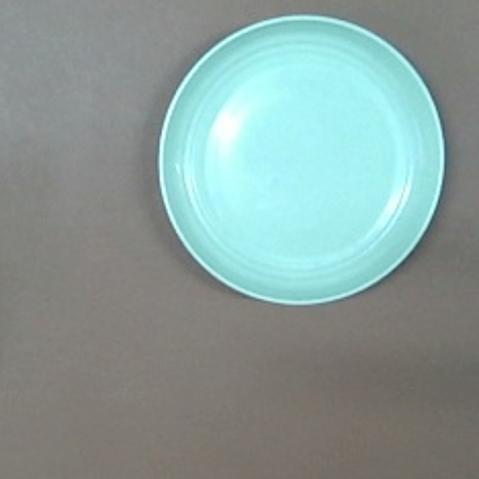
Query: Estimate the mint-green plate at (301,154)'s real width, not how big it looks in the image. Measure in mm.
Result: 196 millimetres
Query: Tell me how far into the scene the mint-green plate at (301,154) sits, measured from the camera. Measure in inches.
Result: 22 inches
